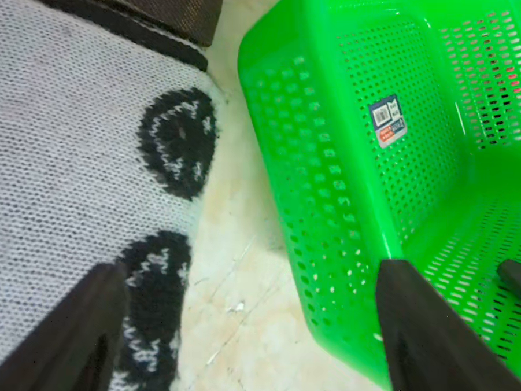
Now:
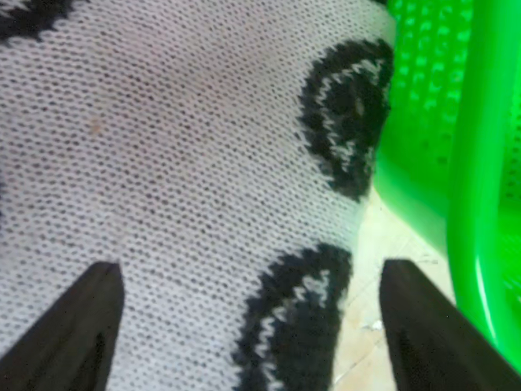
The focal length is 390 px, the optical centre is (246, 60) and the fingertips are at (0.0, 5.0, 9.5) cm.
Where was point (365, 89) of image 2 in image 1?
[186, 121]
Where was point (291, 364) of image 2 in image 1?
[140, 314]
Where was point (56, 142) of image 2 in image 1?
out of view
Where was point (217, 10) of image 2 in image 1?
[71, 83]
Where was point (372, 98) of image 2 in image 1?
[193, 127]
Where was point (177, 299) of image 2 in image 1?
[53, 287]
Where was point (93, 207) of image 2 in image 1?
out of view
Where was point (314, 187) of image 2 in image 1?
[153, 193]
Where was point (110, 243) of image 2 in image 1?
out of view
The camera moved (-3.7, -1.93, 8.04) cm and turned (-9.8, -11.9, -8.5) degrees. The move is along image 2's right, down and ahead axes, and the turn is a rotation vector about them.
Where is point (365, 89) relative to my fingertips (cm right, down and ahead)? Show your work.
Same point in image 1: (186, 121)
Lens distortion: small
Without the rotation = (186, 121) rotated by (9.8, 11.9, 8.5) degrees = (264, 50)
Parallax in x = 264 − 365 = -101 px
Pixels from centre = 264 − 246 = 18 px
Depth = (focal length × move right − pixels from centre × move ahead) ÷ parallax = (390 × (-3.7) − 18 × 8.04) ÷ (-101) = (-1443 − 144.72) ÷ (-101) = -1587.72 ÷ (-101) = 15.7 cm
Right of the camera = (x − centre x) × depth ÷ focal length = (365 − 246) × 15.7 ÷ 390 = 4.8 cm
Down from the camera = (y − centre y) × depth ÷ focal length = (89 − 60) × 15.7 ÷ 390 = 1.2 cm
From the fingertips = (right, down, depth) − fingertips = (4.8, 1.2, 15.7) − (0.0, 5.0, 9.5) = (4.8, -3.8, 6.2) cm
Between the fingers? no
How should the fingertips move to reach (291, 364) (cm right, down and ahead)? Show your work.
Same point in image 1: (140, 314)
Lens distortion: small
Without the rotation = (140, 314) rotated by (9.8, 11.9, 8.5) degrees = (201, 210)
Parallax in y = 210 − 364 = -154 px
Pixels from centre = 210 − 60 = 150 px
Depth = (focal length × move down − pixels from centre × move ahead) ÷ parallax = (390 × (-1.93) − 150 × 8.04) ÷ (-154) = (-752.7 − 1206) ÷ (-154) = -1958.7 ÷ (-154) = 12.7 cm
Right of the camera ≈ 1.5 cm
Down from the camera ≈ 9.3 cm
From the fingertips = (right, down, depth) − fingertips = (1.5, 9.3, 12.7) − (0.0, 5.0, 9.5) = (1.5, 4.3, 3.2) cm
Between the fingers? no
